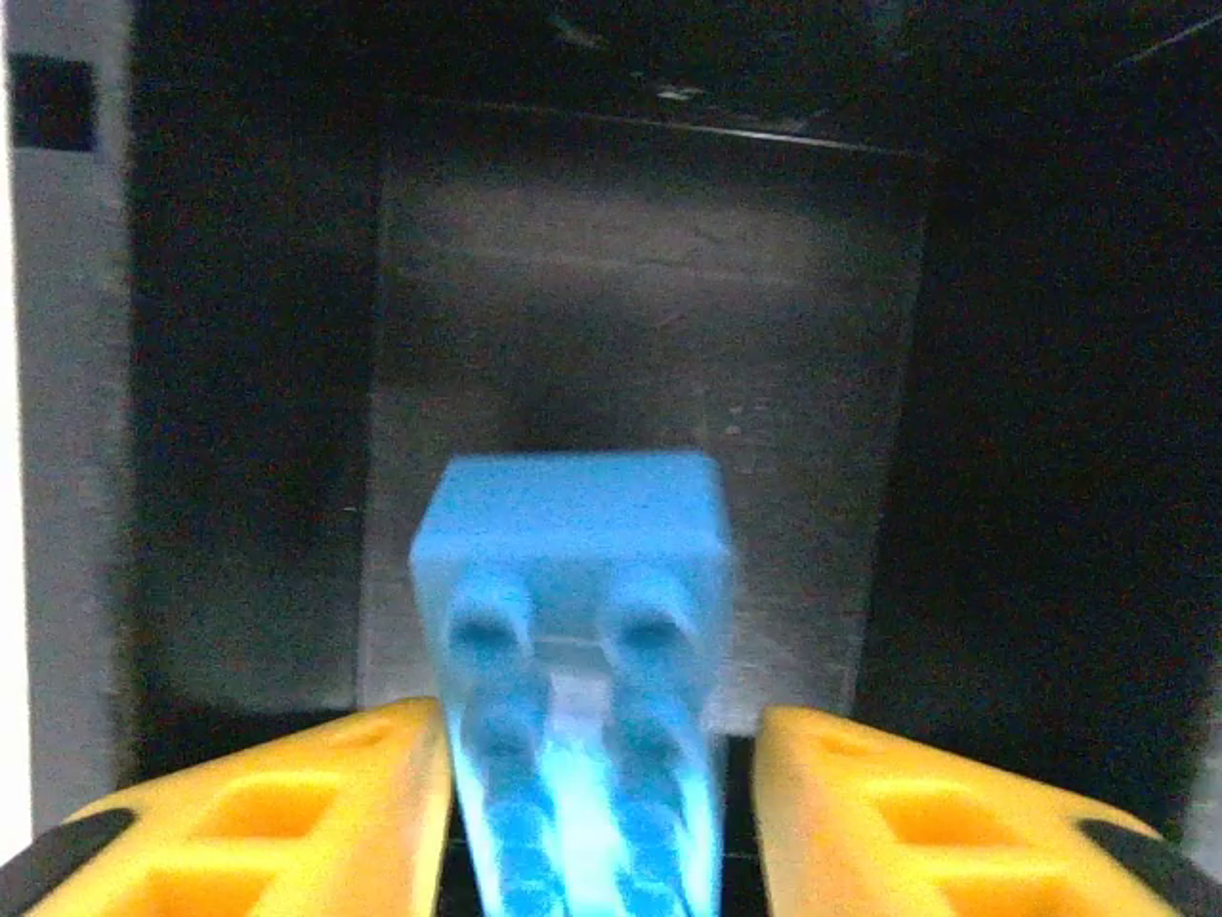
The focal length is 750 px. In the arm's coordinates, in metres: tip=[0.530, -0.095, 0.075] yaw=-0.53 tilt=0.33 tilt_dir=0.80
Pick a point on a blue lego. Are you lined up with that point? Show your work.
Blue lego: at (573, 554)
Going straight down, the gripper lands at: (604, 739)
Error right in the image ≈ -0.004 m
Error up in the image ≈ 0.027 m
Image right, in the arm's axes = (cos(yaw), sin(yaw)) = (cos(-0.53), sin(-0.53)) = (0.863, -0.506)
Image up, in the arm's axes = (-sin(yaw), cos(yaw)) = (0.506, 0.863)
Move = error right · image right + error up · image up = -0.004 · (0.863, -0.506) + 0.027 · (0.506, 0.863) = (0.010, 0.025) m
New position = tip + move = (0.530, -0.095) + (0.010, 0.025) = (0.540, -0.070) m
Distance to move = √(0.010² + 0.025²) = 0.027 m
Lined up (within 0.02 m)? 0.027 ≥ 0.02, so no
